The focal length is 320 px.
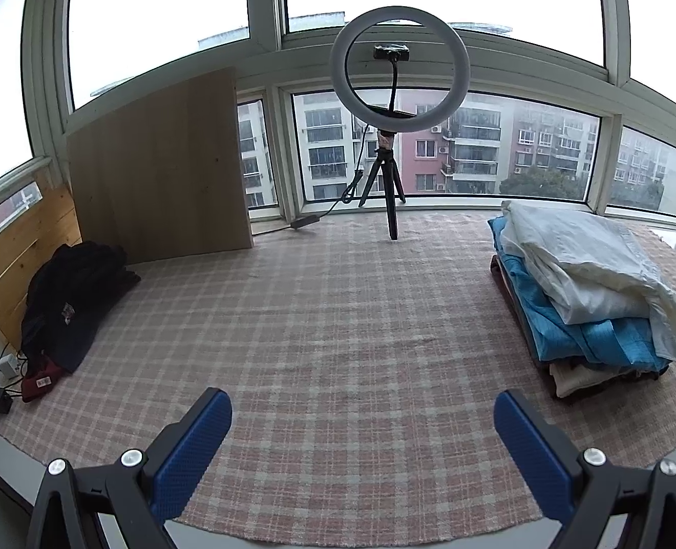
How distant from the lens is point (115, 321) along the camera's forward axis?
1.627ft

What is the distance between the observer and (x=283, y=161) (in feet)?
2.04

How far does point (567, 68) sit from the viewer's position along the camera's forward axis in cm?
40.8

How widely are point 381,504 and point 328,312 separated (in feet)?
0.95

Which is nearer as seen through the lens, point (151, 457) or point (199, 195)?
point (151, 457)

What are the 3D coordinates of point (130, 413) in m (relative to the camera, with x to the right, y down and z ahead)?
(-0.286, 0.179, 0.327)

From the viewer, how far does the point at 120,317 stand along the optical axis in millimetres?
504

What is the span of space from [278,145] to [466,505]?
25.82 inches

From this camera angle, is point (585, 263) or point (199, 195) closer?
point (585, 263)

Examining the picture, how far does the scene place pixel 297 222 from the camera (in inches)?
26.68

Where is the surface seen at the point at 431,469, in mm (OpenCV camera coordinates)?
(90, 193, 258)

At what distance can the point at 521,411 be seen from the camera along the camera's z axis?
0.08m

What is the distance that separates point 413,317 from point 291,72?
483 mm

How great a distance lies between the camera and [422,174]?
688 mm

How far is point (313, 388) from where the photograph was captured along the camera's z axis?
35.6 cm

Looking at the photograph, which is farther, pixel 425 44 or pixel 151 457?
pixel 425 44

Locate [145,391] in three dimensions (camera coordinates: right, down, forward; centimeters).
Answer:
(-27.3, 15.6, 36.0)

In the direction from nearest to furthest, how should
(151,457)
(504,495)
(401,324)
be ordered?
1. (151,457)
2. (504,495)
3. (401,324)

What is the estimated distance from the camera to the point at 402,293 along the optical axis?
1.624 feet

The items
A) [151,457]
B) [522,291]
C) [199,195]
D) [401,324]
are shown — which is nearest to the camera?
[151,457]

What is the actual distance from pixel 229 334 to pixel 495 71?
25.94 inches

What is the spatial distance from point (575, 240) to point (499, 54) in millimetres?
395

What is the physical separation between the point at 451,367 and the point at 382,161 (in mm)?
407
